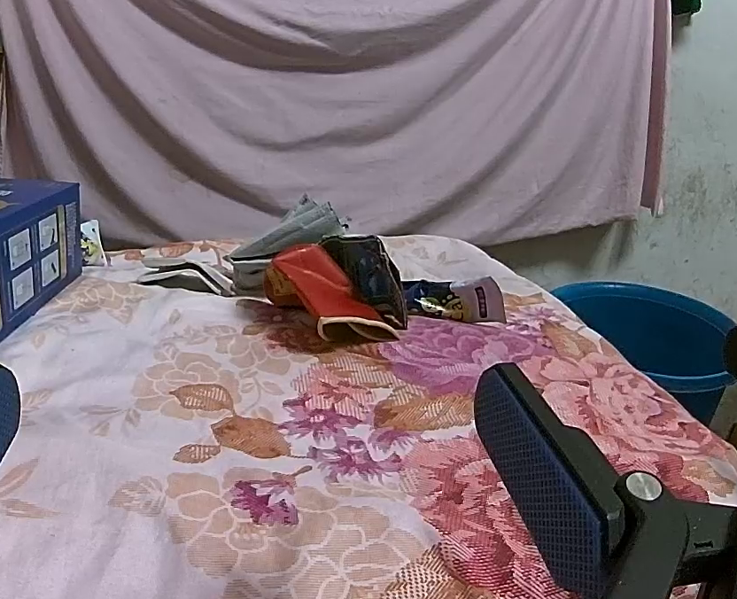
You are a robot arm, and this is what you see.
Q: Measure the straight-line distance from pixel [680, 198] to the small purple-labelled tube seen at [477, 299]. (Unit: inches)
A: About 57.8 in apart.
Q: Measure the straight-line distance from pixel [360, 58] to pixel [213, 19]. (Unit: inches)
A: About 13.9 in apart.
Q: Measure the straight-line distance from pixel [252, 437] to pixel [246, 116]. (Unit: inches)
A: About 42.2 in apart.
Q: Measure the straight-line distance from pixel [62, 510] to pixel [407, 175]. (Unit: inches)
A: About 46.6 in apart.
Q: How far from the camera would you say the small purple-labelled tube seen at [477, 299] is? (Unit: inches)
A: It's 15.1 in away.
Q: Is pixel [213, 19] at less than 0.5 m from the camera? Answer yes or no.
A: no
